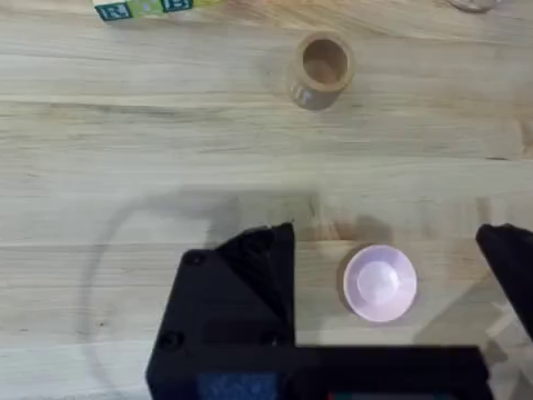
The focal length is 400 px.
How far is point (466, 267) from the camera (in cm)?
44.9
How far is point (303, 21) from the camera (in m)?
0.441
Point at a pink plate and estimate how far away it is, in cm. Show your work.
Position in the image: (381, 277)
Opposite edges: (380, 245), (380, 321)
Apparent size = 321 - 245 = 76 px
Physical size ~ 7.9 cm
Depth = focal length * physical size / apparent size = 400 * 7.9 / 76 = 41.6 cm
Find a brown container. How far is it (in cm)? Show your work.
Position in the image: (322, 71)
Opposite edges: (321, 32), (321, 109)
Apparent size = 109 - 32 = 77 px
Physical size ~ 7.4 cm
Depth = focal length * physical size / apparent size = 400 * 7.4 / 77 = 38.4 cm
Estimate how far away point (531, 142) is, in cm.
47.5
